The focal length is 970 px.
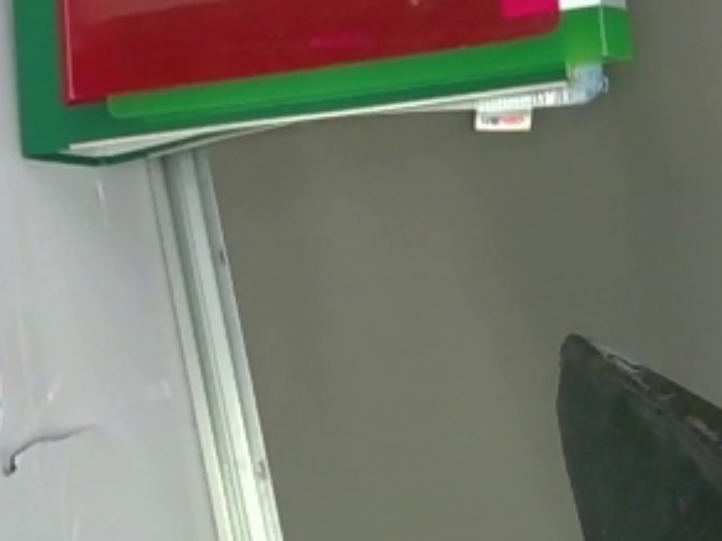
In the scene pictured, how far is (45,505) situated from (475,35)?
308mm

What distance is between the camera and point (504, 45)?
44.8 cm

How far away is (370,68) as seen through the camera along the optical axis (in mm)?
458

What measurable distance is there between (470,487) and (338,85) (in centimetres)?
20.5

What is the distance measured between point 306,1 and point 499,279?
164 mm

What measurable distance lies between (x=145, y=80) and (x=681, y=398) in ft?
1.314

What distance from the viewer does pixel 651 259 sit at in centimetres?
45.3

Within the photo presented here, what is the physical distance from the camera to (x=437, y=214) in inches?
19.30

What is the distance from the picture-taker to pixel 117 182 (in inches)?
22.73

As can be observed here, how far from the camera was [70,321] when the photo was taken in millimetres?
517

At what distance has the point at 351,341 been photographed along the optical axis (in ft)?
1.661

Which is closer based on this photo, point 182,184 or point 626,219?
point 626,219

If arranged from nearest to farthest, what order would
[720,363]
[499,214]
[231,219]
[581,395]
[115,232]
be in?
[581,395] < [720,363] < [499,214] < [231,219] < [115,232]

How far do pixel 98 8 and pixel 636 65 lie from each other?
0.264 metres

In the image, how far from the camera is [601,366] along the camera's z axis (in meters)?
0.134

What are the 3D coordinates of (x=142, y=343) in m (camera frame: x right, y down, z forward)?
(-0.131, 0.044, 0.571)

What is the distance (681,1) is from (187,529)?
39.3 centimetres

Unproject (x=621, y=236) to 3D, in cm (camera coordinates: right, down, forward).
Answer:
(11.8, -1.6, 45.8)

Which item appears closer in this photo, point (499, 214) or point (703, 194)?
point (703, 194)

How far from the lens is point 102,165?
1.859 ft

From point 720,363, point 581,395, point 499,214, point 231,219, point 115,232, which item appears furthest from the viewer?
point 115,232

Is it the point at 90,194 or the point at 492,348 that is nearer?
the point at 492,348

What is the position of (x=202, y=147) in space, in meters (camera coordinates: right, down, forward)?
(-0.090, -0.070, 0.543)
